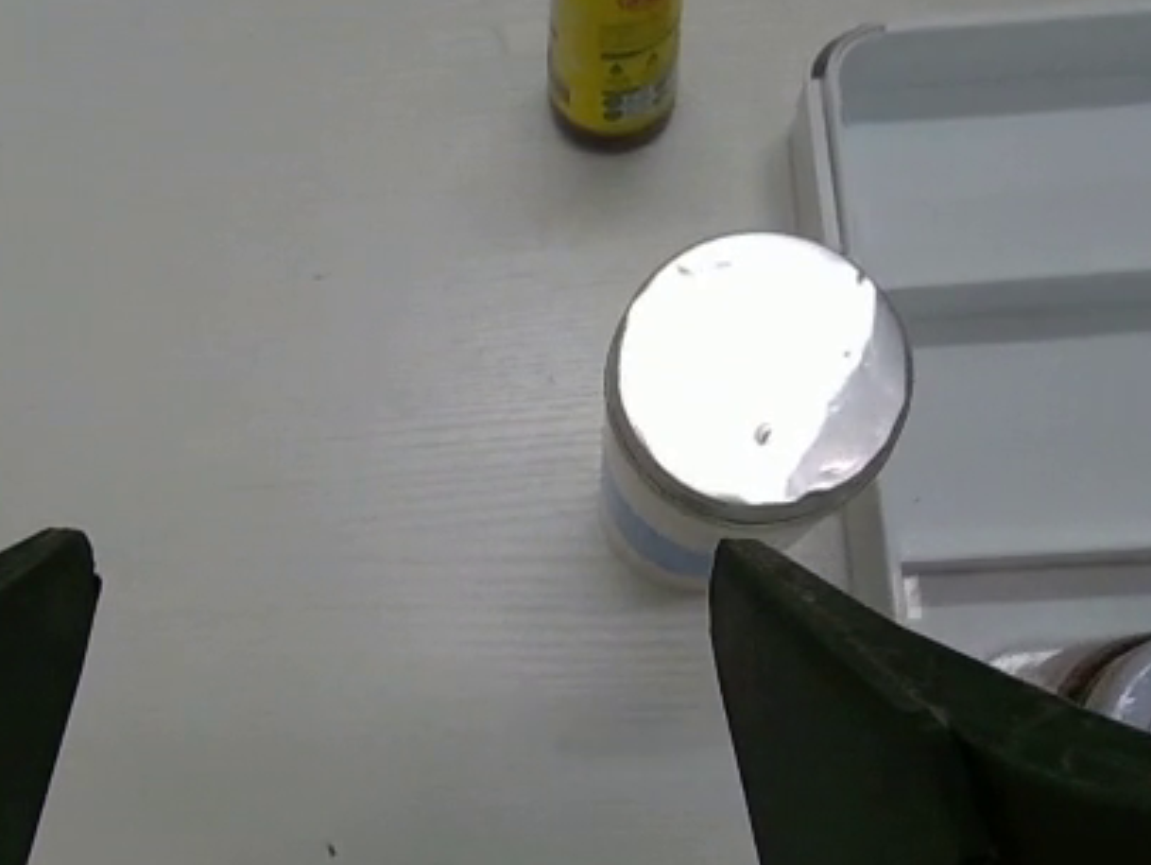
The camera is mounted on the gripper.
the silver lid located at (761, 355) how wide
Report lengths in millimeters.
Best guess: 56 millimetres.

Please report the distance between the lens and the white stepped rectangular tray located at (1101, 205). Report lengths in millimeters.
It's roughly 357 millimetres from the lens.

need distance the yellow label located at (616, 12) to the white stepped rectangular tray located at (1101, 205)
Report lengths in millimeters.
Just about 176 millimetres.

